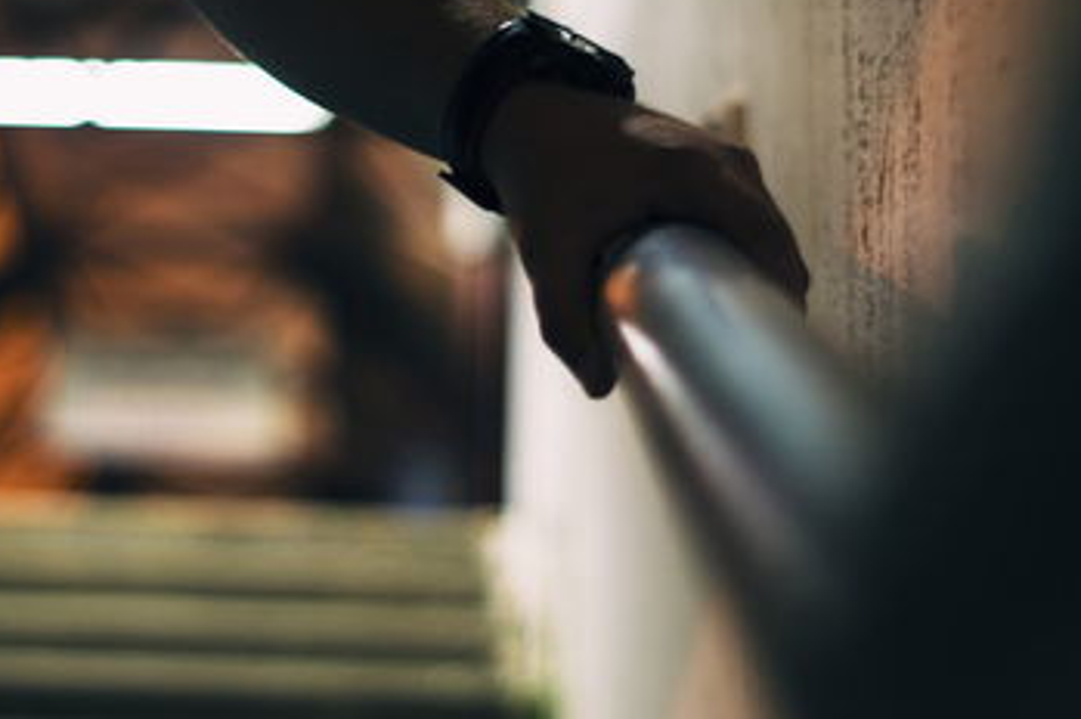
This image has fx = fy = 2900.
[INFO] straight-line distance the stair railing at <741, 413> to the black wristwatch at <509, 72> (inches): 8.8
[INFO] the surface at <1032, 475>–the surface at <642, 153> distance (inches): 11.7
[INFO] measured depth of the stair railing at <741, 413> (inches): 32.8
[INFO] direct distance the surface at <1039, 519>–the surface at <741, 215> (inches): 11.6
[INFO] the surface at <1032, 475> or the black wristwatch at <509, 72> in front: surface at <1032, 475>
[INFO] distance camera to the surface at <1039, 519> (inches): 27.2
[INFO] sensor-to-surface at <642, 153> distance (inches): 38.2
